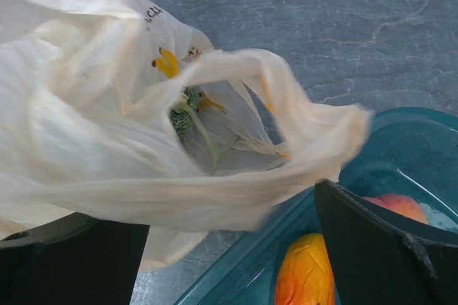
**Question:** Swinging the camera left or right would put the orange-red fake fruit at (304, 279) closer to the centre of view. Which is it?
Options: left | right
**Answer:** right

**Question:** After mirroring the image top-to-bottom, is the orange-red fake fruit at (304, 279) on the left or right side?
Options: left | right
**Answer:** right

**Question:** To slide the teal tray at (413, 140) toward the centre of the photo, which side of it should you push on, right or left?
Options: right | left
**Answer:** right

